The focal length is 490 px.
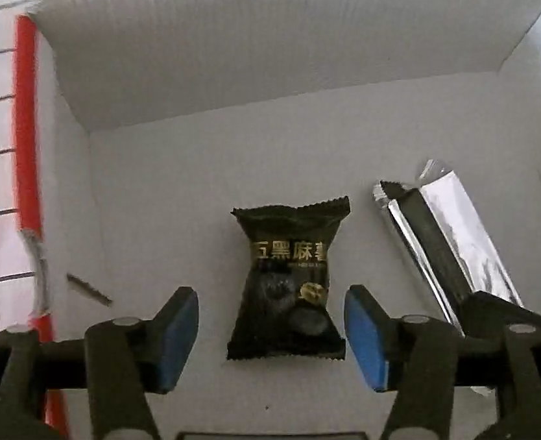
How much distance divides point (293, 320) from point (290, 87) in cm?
13.2

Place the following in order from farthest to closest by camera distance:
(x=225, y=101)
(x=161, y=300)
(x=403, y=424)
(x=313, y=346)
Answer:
(x=225, y=101), (x=161, y=300), (x=313, y=346), (x=403, y=424)

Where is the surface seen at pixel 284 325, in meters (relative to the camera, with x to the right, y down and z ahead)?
(0.006, 0.048, 0.219)

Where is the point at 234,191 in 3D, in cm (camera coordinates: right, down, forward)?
(-1.9, -1.6, 26.2)

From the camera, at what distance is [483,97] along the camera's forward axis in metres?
0.29

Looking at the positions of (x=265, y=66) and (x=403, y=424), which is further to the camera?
(x=265, y=66)

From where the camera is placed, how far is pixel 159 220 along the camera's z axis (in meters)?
0.25

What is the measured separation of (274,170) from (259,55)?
0.07 meters

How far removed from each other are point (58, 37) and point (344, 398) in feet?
0.72

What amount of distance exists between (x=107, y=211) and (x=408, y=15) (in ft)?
0.62

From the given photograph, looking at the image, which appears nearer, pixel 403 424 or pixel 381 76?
pixel 403 424

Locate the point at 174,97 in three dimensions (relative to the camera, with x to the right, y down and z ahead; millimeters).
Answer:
(-52, -65, 251)

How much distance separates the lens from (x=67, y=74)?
20.7 centimetres

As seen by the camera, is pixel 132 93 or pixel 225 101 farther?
pixel 225 101

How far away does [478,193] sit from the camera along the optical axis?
10.81 inches

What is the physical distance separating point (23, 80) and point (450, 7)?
0.684 ft

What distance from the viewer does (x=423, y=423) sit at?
0.07m

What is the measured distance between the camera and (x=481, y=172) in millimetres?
279

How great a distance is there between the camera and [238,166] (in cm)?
26.6

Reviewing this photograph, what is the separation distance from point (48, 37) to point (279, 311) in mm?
158

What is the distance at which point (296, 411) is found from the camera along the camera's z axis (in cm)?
23.2

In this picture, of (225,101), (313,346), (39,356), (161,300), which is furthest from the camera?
(225,101)

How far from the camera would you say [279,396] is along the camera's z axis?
233 millimetres
